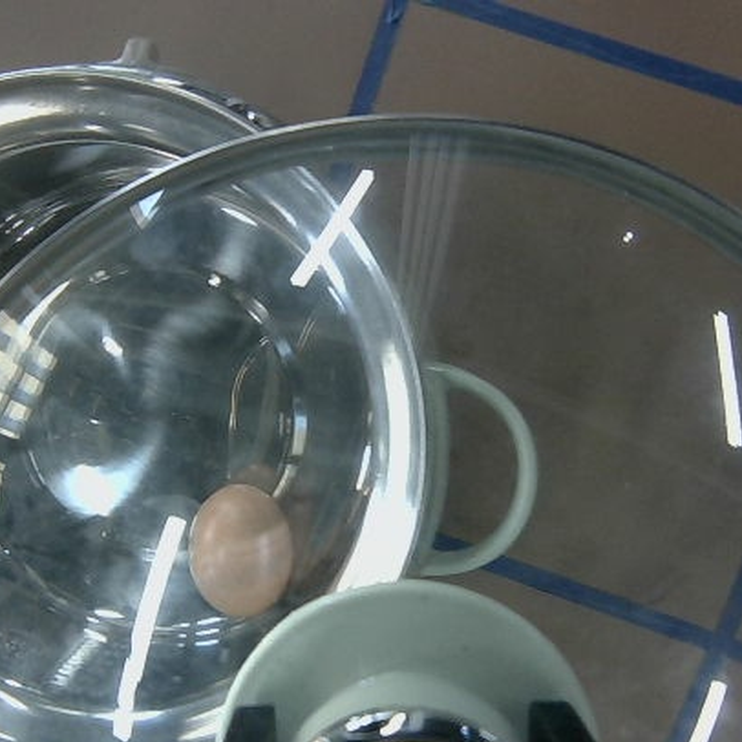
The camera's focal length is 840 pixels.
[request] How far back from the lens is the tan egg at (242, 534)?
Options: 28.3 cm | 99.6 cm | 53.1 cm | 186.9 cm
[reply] 28.3 cm
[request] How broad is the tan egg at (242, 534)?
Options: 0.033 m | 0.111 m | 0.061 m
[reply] 0.033 m
